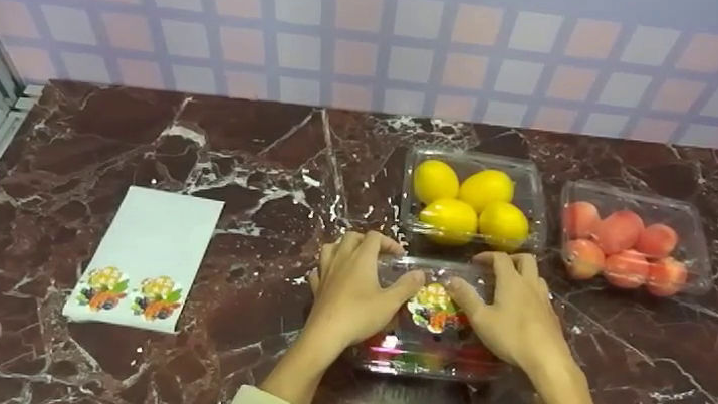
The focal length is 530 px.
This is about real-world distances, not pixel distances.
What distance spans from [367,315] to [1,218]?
47.5cm

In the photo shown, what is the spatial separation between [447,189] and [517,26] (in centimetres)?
23.6

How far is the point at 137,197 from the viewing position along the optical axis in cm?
67.2

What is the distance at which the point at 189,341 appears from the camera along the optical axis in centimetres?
55.8

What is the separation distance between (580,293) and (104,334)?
0.55 meters

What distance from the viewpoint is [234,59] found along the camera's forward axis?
0.77 m

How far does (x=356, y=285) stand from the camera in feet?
1.57

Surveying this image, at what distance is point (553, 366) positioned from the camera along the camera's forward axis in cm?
42.1

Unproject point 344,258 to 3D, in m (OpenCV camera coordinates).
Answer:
(-0.014, 0.055, 0.510)

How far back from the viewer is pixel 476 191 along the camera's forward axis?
66.5cm

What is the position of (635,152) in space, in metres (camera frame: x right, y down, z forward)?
(0.425, -0.075, 0.811)

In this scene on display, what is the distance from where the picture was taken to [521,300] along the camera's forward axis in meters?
0.48

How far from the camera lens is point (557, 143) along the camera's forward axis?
807 millimetres

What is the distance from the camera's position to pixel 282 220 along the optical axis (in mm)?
674

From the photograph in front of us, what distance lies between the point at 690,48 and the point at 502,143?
0.876 feet

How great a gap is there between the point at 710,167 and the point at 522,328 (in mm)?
552

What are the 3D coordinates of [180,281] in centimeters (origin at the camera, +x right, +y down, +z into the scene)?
(-20.2, 9.0, 59.7)

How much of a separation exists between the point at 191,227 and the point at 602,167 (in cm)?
59.0
